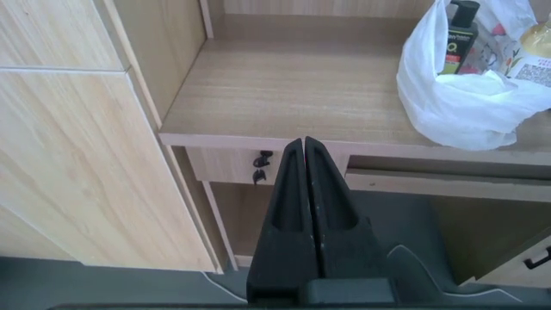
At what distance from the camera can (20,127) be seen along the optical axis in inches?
17.60

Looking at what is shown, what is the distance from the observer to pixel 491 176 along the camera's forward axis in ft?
1.756

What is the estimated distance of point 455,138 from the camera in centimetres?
42.0

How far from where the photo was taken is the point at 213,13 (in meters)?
0.631

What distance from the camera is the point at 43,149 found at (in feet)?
1.585

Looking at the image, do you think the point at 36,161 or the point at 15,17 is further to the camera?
the point at 36,161

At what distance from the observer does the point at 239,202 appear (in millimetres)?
894

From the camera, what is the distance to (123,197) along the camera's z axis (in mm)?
587

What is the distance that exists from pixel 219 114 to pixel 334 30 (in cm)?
38.3

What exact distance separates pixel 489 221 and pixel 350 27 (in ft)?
2.292

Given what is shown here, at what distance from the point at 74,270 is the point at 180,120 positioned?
2.673 ft

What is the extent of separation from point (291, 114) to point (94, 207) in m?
0.482

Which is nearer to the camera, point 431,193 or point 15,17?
point 15,17

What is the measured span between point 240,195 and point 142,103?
537mm

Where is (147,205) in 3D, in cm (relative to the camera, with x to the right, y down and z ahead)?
(-27.1, 9.8, 60.4)

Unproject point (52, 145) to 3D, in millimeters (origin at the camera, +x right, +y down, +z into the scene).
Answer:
(-374, -24, 475)

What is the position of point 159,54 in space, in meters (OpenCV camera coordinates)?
(-0.179, -0.165, 0.440)

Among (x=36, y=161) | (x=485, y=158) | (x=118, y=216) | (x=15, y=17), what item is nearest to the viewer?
(x=15, y=17)

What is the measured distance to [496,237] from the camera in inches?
32.21

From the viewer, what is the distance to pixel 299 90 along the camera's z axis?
1.720 ft

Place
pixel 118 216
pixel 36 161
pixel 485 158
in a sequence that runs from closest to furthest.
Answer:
1. pixel 485 158
2. pixel 36 161
3. pixel 118 216

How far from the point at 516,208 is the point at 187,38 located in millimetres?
917

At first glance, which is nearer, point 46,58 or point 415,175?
point 46,58
